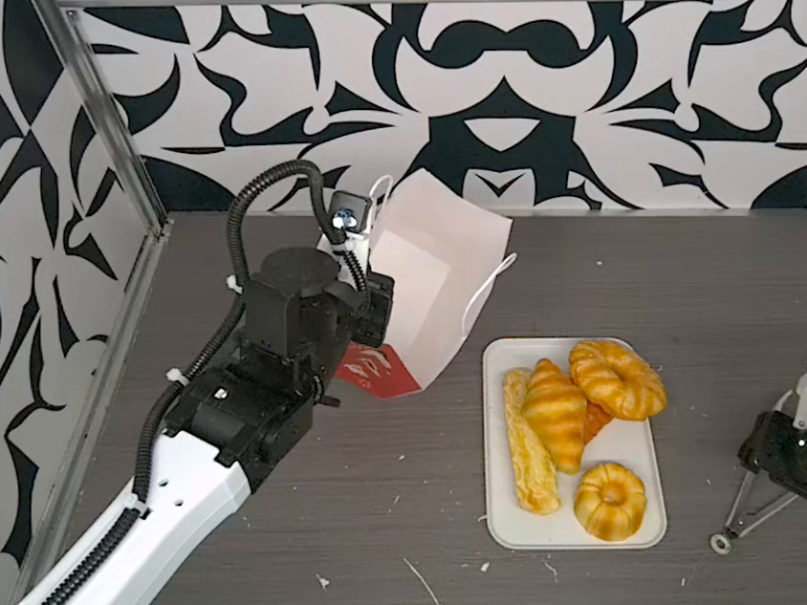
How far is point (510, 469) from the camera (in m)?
0.921
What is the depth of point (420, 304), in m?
0.999
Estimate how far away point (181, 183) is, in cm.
121.7
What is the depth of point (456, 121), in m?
1.140
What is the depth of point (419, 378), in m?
0.719
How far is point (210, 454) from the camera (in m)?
0.491
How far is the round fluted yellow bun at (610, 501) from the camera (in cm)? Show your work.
Real size ≈ 8.7 cm
Edges: (583, 474), (637, 528)
Apparent size = √((637 - 583)² + (528 - 474)²) = 76 px
Focal length ≈ 720 px
Distance = focal length · real size / apparent size = 720 · 8.7 / 76 = 82.4 cm
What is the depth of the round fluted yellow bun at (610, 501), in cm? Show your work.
Real size ≈ 9.1 cm
Edges: (584, 527), (636, 475)
Apparent size = √((636 - 584)² + (527 - 475)²) = 74 px
Distance = focal length · real size / apparent size = 720 · 9.1 / 74 = 88.5 cm
